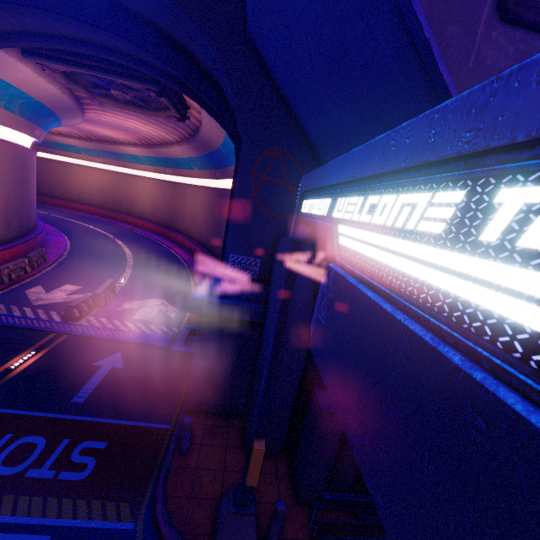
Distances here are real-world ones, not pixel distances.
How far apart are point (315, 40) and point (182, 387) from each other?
34.2 feet

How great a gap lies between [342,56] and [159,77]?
9917 mm

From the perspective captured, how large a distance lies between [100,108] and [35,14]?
15.1 m

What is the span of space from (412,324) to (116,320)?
15.2 metres

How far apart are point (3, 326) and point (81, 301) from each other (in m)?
2.81

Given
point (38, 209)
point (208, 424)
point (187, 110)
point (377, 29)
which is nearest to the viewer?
point (377, 29)

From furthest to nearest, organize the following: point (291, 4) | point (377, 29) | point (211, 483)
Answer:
1. point (211, 483)
2. point (291, 4)
3. point (377, 29)

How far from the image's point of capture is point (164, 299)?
17.2 m

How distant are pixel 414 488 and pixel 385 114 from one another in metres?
4.22

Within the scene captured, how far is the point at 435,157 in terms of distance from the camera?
3.68ft

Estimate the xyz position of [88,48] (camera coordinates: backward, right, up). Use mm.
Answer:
(-10328, -6955, 8472)

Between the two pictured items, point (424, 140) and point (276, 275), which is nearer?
point (424, 140)

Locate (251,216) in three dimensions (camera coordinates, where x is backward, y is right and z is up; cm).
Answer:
(-769, -54, 153)

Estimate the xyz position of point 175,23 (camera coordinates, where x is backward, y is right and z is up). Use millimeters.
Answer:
(-7289, -2563, 6663)

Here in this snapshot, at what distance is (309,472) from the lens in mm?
6250

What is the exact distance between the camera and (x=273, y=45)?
5641 millimetres

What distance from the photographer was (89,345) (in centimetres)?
1120

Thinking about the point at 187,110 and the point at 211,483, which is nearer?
the point at 211,483

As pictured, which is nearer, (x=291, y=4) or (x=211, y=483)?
(x=291, y=4)

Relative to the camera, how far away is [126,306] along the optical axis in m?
15.2

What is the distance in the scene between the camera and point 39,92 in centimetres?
1520

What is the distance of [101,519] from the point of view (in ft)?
18.5

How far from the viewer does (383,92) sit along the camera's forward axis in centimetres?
353
